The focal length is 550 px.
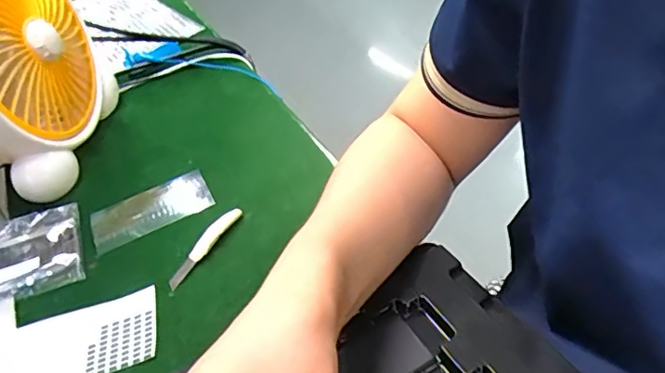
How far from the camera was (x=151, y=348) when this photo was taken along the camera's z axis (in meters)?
0.393

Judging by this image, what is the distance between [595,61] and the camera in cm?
25.2

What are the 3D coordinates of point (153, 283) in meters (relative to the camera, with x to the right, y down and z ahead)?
(-0.142, 0.077, 0.438)

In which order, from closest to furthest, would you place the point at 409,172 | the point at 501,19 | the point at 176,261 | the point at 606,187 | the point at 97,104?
the point at 606,187 < the point at 501,19 < the point at 409,172 < the point at 176,261 < the point at 97,104

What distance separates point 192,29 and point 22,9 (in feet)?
0.846

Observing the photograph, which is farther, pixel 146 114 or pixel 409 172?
pixel 146 114

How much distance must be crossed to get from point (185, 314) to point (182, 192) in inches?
6.01

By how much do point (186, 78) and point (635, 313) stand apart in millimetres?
571

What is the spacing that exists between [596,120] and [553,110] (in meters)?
0.029

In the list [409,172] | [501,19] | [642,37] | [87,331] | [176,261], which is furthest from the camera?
[176,261]

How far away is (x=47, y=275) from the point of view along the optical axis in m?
0.459

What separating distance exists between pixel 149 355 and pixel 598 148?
0.318 m

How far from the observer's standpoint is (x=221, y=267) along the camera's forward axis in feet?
1.463

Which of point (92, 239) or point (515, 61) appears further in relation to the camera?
point (92, 239)

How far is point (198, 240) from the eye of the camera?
0.459 m

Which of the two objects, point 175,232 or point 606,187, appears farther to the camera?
point 175,232

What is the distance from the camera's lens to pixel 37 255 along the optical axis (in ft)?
1.582

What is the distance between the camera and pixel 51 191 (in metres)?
0.536

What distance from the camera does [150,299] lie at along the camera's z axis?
0.426 m

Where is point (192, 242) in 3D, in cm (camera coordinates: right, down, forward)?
(-11.7, 4.7, 46.3)

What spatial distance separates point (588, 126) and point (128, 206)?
406 millimetres

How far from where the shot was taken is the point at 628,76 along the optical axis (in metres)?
0.238

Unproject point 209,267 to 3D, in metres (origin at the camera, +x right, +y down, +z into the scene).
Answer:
(-0.099, 0.065, 0.445)
